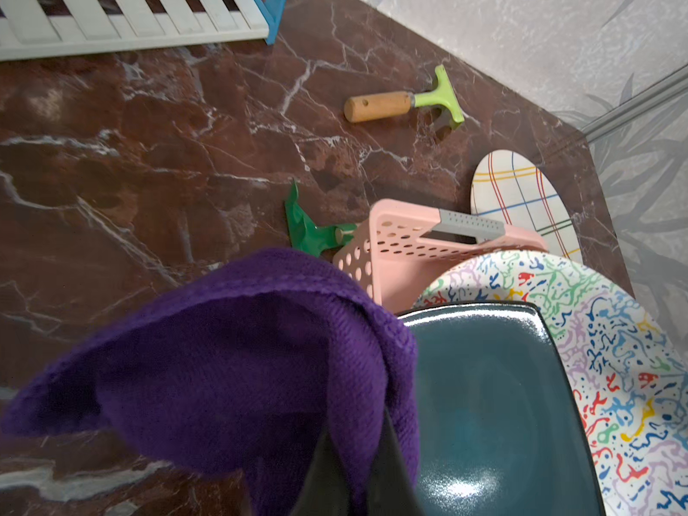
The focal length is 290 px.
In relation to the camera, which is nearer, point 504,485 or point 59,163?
point 59,163

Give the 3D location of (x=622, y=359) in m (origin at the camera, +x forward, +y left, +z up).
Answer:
(0.241, -0.244, -0.083)

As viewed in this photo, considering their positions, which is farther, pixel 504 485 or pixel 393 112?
pixel 393 112

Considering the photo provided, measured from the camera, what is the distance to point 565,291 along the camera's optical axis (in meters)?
0.26

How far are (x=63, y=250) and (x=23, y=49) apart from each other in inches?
4.79

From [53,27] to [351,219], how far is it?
9.42 inches

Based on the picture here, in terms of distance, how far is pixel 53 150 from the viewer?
193 mm

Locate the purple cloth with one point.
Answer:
(214,357)

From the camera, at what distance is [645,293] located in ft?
1.86

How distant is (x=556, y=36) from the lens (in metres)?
0.47

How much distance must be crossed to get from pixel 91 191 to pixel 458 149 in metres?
0.39

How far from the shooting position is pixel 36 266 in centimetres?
17.5

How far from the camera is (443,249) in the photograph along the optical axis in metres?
0.27

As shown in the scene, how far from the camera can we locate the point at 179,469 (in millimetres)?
179

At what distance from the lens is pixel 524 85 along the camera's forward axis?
0.55 meters

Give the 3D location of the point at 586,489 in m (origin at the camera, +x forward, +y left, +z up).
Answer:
(0.205, -0.179, -0.160)

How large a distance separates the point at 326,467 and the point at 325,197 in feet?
0.76

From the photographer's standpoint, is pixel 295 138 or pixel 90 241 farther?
pixel 295 138
